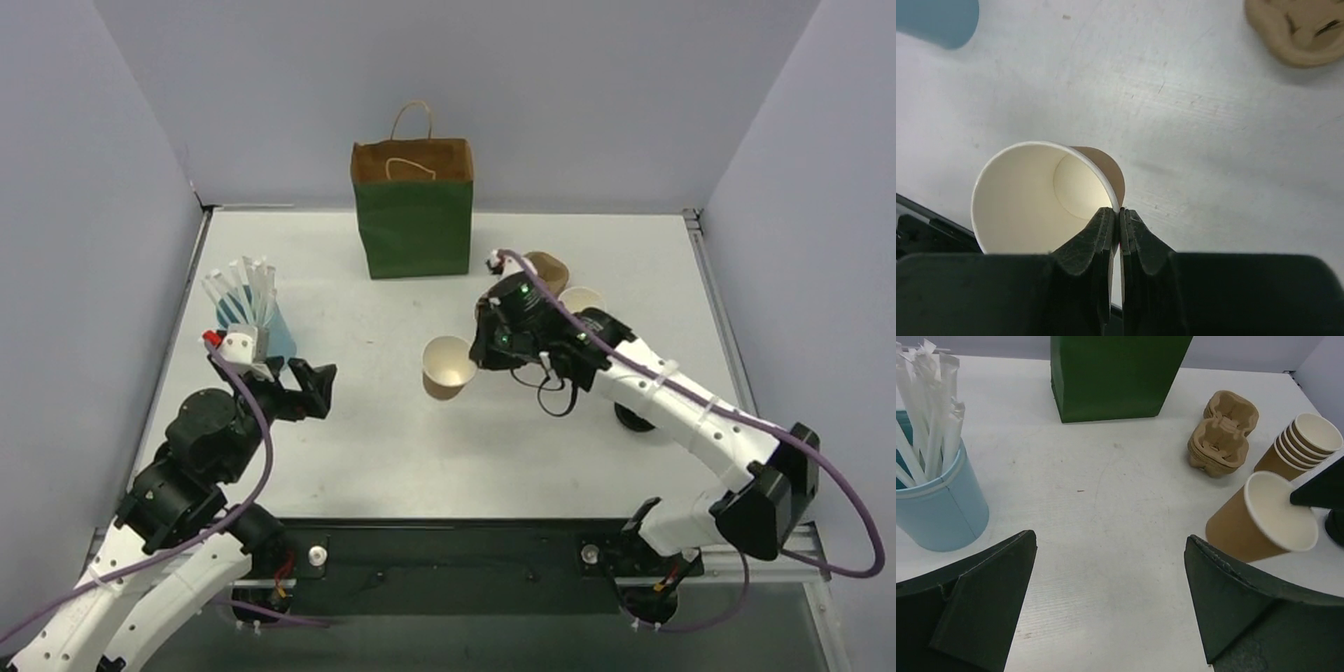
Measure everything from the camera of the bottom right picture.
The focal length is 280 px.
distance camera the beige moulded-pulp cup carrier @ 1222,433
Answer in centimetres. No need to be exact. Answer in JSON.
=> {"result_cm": 54}
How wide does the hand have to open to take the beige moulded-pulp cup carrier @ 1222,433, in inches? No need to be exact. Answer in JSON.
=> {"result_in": 4}
